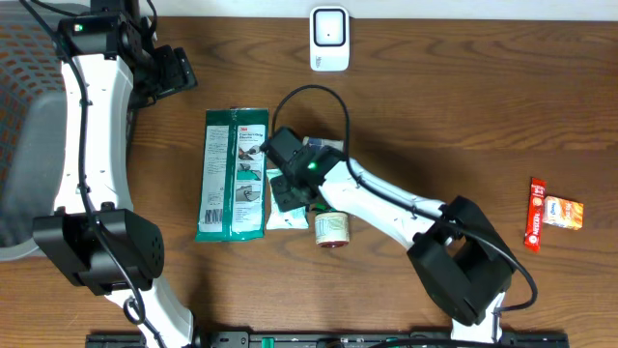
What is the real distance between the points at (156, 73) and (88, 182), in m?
0.25
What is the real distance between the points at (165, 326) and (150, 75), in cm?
35.1
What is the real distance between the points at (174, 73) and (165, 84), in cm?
2.1
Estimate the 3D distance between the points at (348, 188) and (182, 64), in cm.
33.7
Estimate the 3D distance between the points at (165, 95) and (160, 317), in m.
0.33
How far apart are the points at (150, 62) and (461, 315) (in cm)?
52.3
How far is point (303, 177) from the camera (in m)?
0.63
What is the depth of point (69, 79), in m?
0.48
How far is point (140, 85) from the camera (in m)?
0.63
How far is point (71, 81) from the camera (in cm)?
48.0
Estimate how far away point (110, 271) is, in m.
0.48
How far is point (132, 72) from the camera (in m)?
0.53
